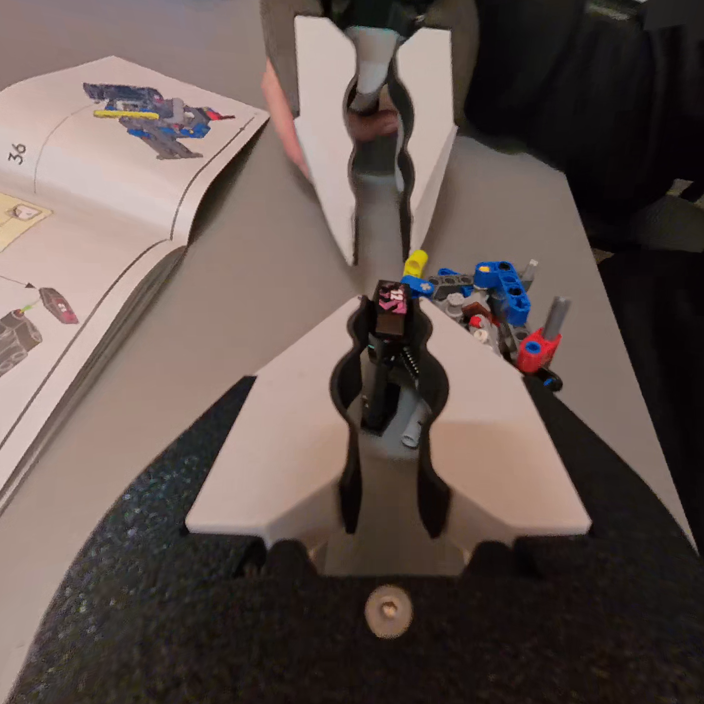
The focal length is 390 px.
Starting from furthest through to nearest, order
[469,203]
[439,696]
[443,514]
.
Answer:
[469,203] > [443,514] > [439,696]

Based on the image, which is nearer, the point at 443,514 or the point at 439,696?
the point at 439,696

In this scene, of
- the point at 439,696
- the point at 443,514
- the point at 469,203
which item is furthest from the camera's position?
the point at 469,203

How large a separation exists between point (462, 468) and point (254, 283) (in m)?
0.161

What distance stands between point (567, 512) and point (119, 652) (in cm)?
6.7

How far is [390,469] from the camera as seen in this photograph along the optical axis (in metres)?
0.172

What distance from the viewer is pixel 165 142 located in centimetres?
21.9

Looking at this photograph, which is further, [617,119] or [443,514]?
[617,119]

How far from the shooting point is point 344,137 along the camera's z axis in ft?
0.549

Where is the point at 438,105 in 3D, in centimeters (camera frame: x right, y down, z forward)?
(3.9, -11.0, 16.9)

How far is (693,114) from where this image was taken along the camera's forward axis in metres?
0.251

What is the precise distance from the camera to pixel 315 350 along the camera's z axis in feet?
0.350

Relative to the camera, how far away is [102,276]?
0.178m

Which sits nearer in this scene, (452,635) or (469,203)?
(452,635)

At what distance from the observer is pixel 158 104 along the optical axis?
9.53 inches

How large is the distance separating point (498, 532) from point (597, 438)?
32 mm

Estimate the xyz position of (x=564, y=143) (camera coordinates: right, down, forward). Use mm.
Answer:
(167, -164, 287)

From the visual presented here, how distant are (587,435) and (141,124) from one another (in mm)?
260

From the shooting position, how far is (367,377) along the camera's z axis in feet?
0.548

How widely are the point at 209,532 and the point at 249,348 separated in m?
0.128

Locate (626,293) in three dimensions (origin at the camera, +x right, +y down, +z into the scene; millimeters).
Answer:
(196, -42, 259)

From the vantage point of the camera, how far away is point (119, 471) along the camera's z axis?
0.515ft

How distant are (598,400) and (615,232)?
0.688 ft
